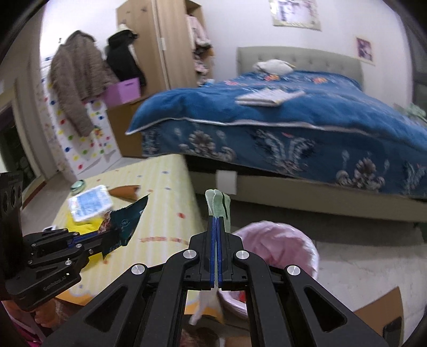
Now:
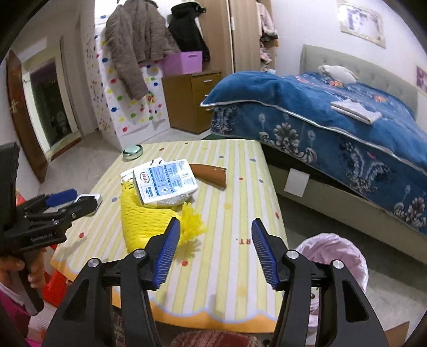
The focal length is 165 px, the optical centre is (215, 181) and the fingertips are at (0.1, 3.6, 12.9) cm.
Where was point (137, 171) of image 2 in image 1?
[70, 200]
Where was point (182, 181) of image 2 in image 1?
[101, 202]
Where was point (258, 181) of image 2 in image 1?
[164, 190]
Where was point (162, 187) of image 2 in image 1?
[87, 208]
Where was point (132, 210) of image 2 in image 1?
[69, 228]
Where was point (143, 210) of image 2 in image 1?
[75, 227]
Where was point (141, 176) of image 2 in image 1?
[73, 203]
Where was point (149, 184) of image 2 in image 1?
[78, 208]
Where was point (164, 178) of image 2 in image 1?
[89, 202]
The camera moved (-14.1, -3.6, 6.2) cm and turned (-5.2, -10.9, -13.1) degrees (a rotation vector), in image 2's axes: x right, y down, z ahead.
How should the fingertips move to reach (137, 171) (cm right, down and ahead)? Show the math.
In image 1: (70, 200)
Lens distortion: too large to triangulate
Depth ≈ 25.6 cm
Right of the camera ≈ -13.1 cm
Down from the camera ≈ -1.7 cm
From the fingertips = (right, down, depth) - fingertips = (-13.1, -1.7, 25.6) - (0.1, 3.6, 12.9) = (-13.2, -5.3, 12.7) cm
If I closed now, would that point be between the fingertips? no
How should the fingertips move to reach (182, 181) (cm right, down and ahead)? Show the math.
In image 1: (101, 202)
Lens distortion: too large to triangulate
Depth ≈ 29.2 cm
Right of the camera ≈ -6.0 cm
Down from the camera ≈ 0.1 cm
From the fingertips = (right, down, depth) - fingertips = (-6.0, 0.1, 29.2) - (0.1, 3.6, 12.9) = (-6.1, -3.5, 16.3) cm
If I closed now, would that point be between the fingertips? no
